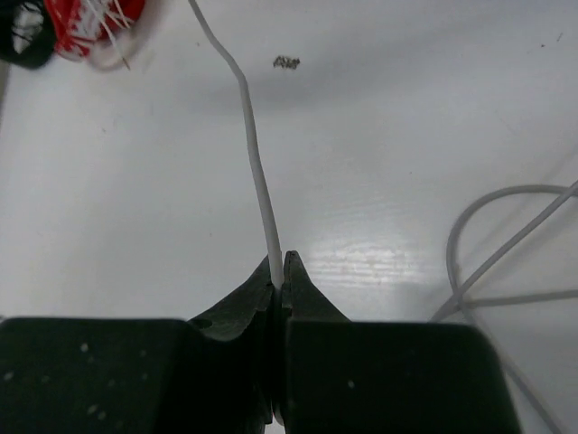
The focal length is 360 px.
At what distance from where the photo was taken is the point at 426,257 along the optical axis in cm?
23.6

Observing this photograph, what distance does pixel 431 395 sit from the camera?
0.029 meters

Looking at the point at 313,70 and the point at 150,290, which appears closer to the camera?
the point at 313,70

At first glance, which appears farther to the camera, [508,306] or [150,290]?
[150,290]

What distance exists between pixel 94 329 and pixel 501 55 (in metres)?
0.285

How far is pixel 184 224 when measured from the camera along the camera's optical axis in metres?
0.344

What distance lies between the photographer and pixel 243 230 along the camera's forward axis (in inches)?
12.20

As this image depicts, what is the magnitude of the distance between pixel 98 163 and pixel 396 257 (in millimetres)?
372

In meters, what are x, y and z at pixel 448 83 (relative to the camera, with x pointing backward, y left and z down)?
(-0.251, -0.108, -0.093)

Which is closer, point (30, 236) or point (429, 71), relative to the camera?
point (429, 71)

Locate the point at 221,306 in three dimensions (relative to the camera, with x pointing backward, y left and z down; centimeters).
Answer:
(-8.8, 1.9, 2.3)

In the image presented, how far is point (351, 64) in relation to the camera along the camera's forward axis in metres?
0.291

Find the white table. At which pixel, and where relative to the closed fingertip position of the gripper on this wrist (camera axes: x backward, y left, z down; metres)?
(389, 243), offset (-0.100, -0.071, 0.001)

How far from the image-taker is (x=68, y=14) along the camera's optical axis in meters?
0.419

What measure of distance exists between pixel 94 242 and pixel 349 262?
12.06 inches

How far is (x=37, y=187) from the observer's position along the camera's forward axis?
48.5 centimetres

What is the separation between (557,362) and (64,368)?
0.242 meters

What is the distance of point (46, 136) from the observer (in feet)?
1.641
